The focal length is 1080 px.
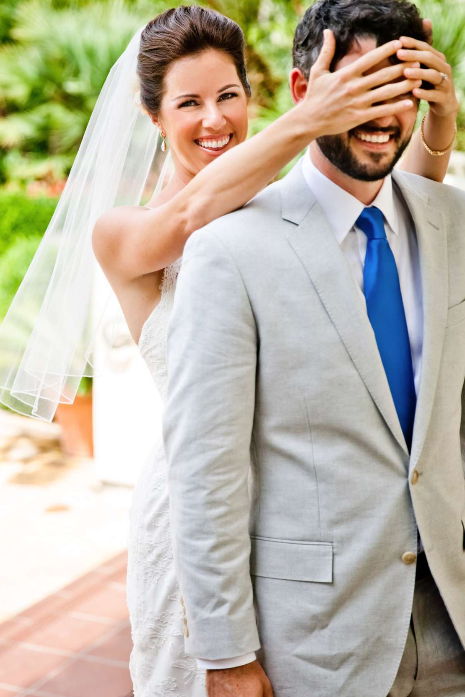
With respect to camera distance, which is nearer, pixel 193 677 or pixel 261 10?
pixel 193 677

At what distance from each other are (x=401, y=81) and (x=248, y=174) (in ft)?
1.09

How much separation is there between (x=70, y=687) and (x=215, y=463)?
7.30 feet

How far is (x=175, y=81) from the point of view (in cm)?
233

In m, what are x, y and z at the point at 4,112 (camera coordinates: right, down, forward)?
(-3.04, -3.15, 14.31)

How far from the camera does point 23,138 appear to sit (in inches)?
511

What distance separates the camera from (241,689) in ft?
5.59

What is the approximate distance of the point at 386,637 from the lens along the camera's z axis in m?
1.74

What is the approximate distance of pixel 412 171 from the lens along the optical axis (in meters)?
2.17

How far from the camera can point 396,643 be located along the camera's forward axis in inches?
68.7

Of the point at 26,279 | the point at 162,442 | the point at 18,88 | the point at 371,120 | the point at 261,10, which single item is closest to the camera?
the point at 371,120

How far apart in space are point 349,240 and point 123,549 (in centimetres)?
346

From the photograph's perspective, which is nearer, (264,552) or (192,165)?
(264,552)

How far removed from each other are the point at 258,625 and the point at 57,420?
15.8 feet

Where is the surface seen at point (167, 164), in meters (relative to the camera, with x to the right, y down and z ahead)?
(-0.18, -0.49, 2.88)

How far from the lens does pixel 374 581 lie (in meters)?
1.74

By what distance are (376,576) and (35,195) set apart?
11265 mm

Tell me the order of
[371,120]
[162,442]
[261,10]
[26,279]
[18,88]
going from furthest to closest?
1. [18,88]
2. [261,10]
3. [26,279]
4. [162,442]
5. [371,120]

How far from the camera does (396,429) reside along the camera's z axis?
67.7 inches

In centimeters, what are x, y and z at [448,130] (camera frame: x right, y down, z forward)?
(40, -40, 200)

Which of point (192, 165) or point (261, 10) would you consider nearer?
point (192, 165)

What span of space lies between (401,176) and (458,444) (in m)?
0.48

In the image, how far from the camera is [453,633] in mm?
1809
